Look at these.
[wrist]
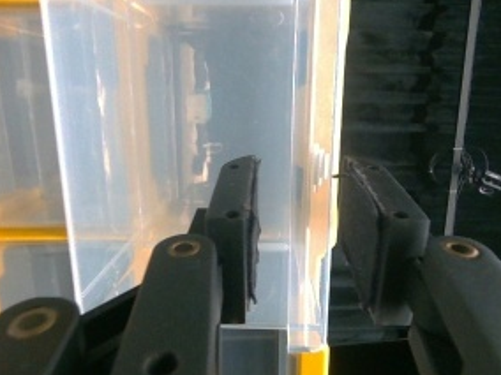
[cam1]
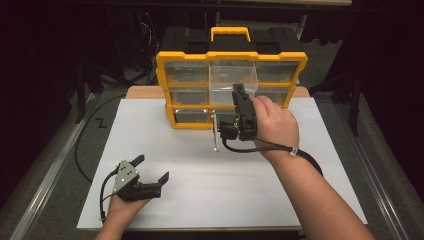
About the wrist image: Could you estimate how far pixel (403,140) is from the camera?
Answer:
2.10 meters, roughly.
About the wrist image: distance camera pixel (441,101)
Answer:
Roughly 2.05 meters.
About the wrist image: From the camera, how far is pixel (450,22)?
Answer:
Approximately 1.98 meters.
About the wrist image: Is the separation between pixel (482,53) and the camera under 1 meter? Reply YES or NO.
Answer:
NO.
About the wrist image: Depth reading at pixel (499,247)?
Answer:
Looks like 2.21 meters.
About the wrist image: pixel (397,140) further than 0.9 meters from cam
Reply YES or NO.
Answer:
YES.
